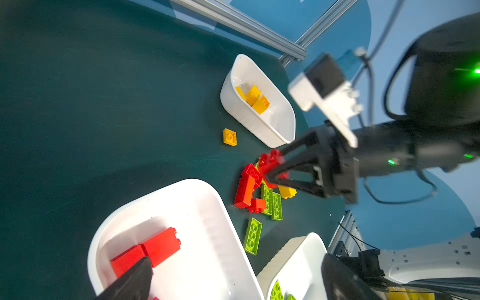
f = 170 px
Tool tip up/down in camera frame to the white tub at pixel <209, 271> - down
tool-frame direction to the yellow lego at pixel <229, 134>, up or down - down
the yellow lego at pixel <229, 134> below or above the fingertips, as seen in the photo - above
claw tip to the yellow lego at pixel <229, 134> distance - 312 millimeters
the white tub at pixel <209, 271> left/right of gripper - left
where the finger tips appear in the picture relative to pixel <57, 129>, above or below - below
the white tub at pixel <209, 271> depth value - 277 millimeters
